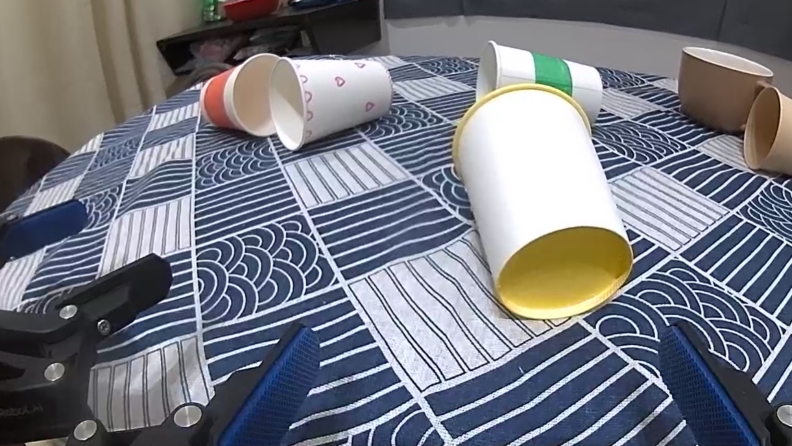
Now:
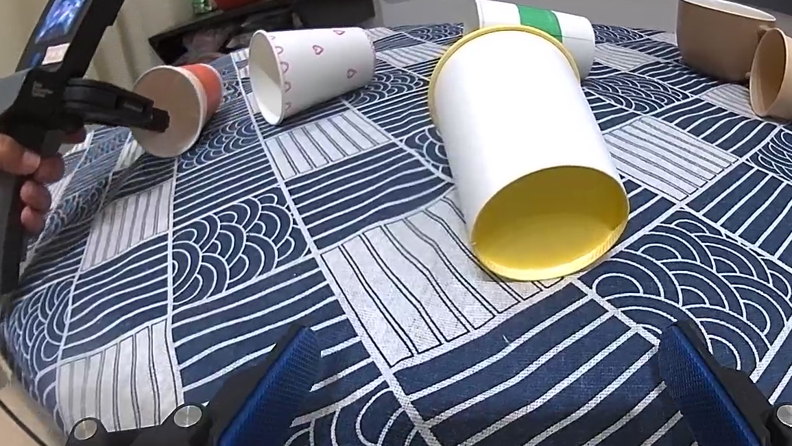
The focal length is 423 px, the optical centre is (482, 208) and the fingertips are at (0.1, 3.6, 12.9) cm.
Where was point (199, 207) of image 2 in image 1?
[222, 227]
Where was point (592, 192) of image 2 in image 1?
[601, 246]
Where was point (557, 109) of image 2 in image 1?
[574, 170]
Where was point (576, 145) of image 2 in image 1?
[590, 204]
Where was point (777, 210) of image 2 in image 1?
[762, 261]
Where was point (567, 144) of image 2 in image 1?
[582, 203]
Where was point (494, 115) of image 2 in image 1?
[519, 173]
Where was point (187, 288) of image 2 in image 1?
[215, 307]
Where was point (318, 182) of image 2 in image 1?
[341, 214]
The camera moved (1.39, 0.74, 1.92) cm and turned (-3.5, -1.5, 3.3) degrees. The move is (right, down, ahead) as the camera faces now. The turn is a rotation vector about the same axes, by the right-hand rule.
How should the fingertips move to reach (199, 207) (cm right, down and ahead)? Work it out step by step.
Same point in image 1: (222, 227)
Lens distortion: too large to triangulate
Estimated depth: about 20.8 cm
Right of the camera: about -16.6 cm
Down from the camera: about -0.1 cm
From the fingertips = (right, down, depth) - fingertips = (-16.6, -0.1, 20.8) - (0.1, 3.6, 12.9) = (-16.7, -3.7, 7.9) cm
Would closing now pinch that exact spot? no
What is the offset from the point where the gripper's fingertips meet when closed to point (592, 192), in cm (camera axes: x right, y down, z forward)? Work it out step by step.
Same point in image 1: (601, 246)
Lens distortion: too large to triangulate
Estimated depth: about 12.8 cm
Right of the camera = (x - centre x) * depth / focal length = (592 - 482) * 12.8 / 423 = 3.3 cm
Down from the camera = (y - centre y) * depth / focal length = (192 - 208) * 12.8 / 423 = -0.5 cm
From the fingertips = (right, down, depth) - fingertips = (3.3, -0.5, 12.8) - (0.1, 3.6, 12.9) = (3.2, -4.1, -0.1) cm
Would closing now pinch that exact spot? no
